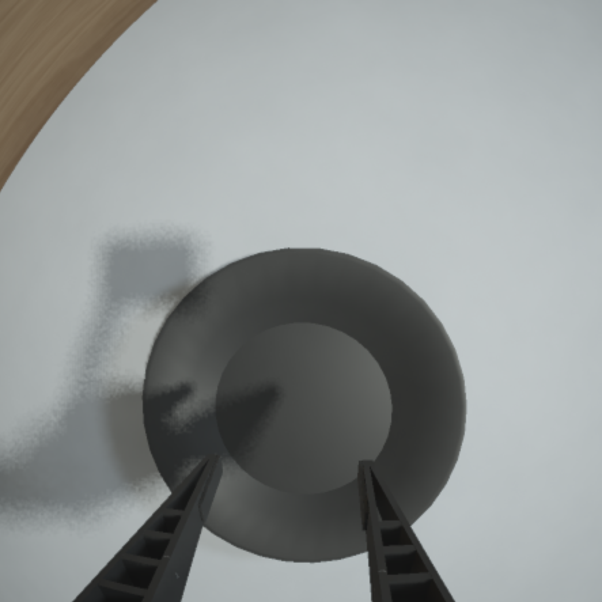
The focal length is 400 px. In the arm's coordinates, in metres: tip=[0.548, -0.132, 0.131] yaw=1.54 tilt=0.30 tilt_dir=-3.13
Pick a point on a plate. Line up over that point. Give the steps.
Plate: at (305, 398)
Going straight down, the gripper lands at: (306, 403)
Gap right in the picture ≈ -0.001 m
Gap up in the picture ≈ 0.003 m
Picture right, in the arm's axes = (cos(yaw), sin(yaw)) = (cos(1.54), sin(1.54)) = (0.031, 1.000)
Picture up, in the arm's axes = (-sin(yaw), cos(yaw)) = (-1.000, 0.031)
Move = gap right · picture right + gap up · picture up = -0.001 · (0.031, 1.000) + 0.003 · (-1.000, 0.031) = (-0.003, -0.001) m
Goal = tip + move = (0.548, -0.132) + (-0.003, -0.001) = (0.545, -0.133) m
Length of the move = √((-0.003)² + (-0.001)²) = 0.003 m
Lined up before the move (within 0.02 m)? 0.003 < 0.02, so yes
